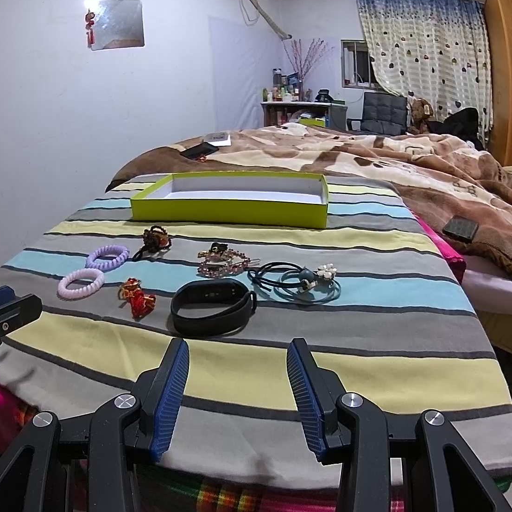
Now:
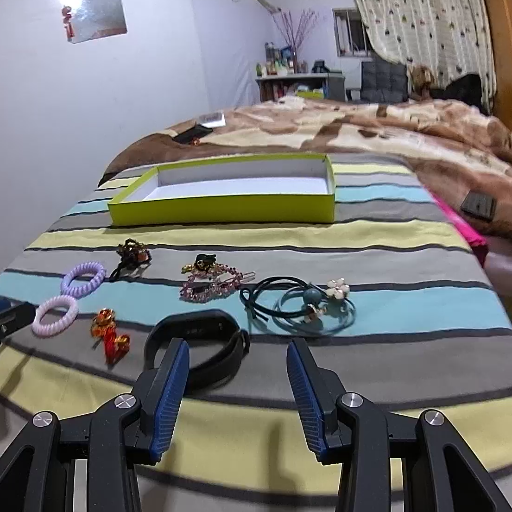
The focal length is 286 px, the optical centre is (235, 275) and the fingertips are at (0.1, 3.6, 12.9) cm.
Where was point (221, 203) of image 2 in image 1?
[231, 206]
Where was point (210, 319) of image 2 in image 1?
[225, 284]
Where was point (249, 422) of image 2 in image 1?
[258, 356]
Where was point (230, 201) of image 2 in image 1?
[238, 205]
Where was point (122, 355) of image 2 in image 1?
[148, 312]
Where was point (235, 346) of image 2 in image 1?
[246, 302]
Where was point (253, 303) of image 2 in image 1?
[258, 279]
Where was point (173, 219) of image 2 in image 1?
[187, 217]
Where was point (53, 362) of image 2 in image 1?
[81, 317]
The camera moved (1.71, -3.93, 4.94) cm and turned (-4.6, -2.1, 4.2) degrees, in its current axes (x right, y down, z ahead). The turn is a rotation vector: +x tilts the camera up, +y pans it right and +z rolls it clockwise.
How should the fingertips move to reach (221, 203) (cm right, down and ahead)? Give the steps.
In image 1: (231, 206)
Lens distortion: small
Without the rotation = (231, 206) rotated by (4.6, 2.1, -4.2) degrees = (235, 181)
Shift in y = 181 − 203 = -22 px
Pixels from centre = 181 − 275 = -94 px
Depth = (focal length × move down − pixels from centre × move ahead) ÷ shift = (286 × (-3.93) − (-94) × 4.94) ÷ (-22) = (-1123.98 − (-464.36)) ÷ (-22) = -659.62 ÷ (-22) = 30.0 cm
Right of the camera ≈ -1.5 cm
Down from the camera ≈ -7.8 cm
Offset = (right, down, depth) − fingertips = (-1.5, -7.8, 30.0) − (0.1, 3.6, 12.9) = (-1.6, -11.4, 17.1) cm
Would the fingertips close on that exact spot? no
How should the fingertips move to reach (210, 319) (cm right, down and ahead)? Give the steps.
In image 1: (225, 284)
Lens distortion: small
Without the rotation = (225, 284) rotated by (4.6, 2.1, -4.2) degrees = (235, 261)
Shift in y = 261 − 319 = -58 px
Pixels from centre = 261 − 275 = -14 px
Depth = (focal length × move down − pixels from centre × move ahead) ÷ shift = (286 × (-3.93) − (-14) × 4.94) ÷ (-58) = (-1123.98 − (-69.16)) ÷ (-58) = -1054.82 ÷ (-58) = 18.2 cm
Right of the camera = (x − centre x) × depth ÷ focal length = (210 − 235) × 18.2 ÷ 286 = -1.6 cm
Down from the camera = (y − centre y) × depth ÷ focal length = (319 − 275) × 18.2 ÷ 286 = 2.8 cm
Offset = (right, down, depth) − fingertips = (-1.6, 2.8, 18.2) − (0.1, 3.6, 12.9) = (-1.7, -0.8, 5.3) cm
Would the fingertips close on that exact spot? no
